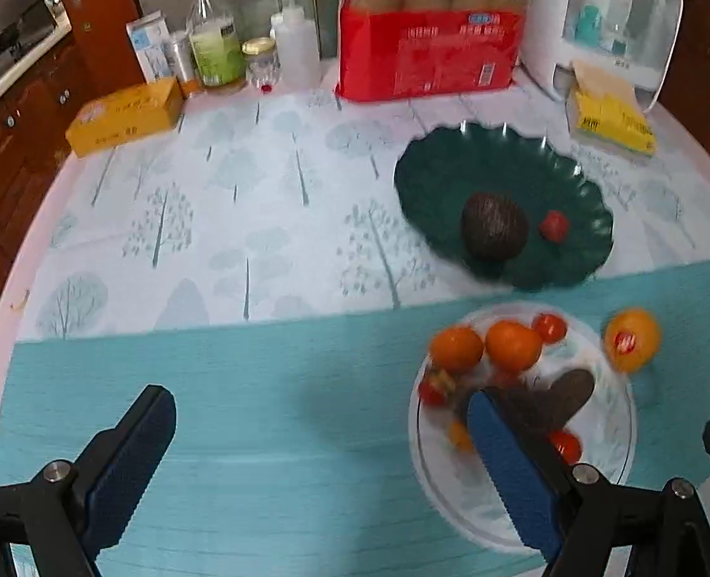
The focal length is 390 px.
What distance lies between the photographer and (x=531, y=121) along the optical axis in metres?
0.493

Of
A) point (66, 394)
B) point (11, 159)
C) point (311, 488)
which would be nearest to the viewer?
point (311, 488)

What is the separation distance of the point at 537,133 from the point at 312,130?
12.35 inches

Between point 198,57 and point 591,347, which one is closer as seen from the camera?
point 591,347

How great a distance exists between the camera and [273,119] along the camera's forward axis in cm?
49.5

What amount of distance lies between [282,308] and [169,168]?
27.1 cm

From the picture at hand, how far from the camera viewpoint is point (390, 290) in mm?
338

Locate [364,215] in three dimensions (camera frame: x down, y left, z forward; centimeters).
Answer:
(-7.3, -1.0, 38.8)

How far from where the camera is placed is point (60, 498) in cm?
5.3

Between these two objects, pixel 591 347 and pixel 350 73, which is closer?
pixel 591 347

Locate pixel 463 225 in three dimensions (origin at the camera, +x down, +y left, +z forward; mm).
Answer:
(-54, -95, 331)

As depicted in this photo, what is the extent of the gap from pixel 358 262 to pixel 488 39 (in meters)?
0.382

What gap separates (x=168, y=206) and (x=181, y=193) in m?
0.023

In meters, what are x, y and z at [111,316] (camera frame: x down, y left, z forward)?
(0.028, 0.233, 0.324)

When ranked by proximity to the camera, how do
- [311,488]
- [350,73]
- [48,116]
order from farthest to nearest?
[48,116]
[350,73]
[311,488]

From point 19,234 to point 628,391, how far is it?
1664mm

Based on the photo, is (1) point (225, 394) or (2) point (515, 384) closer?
(2) point (515, 384)

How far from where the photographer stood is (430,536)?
0.745 feet

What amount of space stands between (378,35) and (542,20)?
0.960ft

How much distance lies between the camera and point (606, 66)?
43.6cm

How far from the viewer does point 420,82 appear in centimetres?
49.0

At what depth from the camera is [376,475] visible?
9.95 inches

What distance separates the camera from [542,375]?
0.290 meters
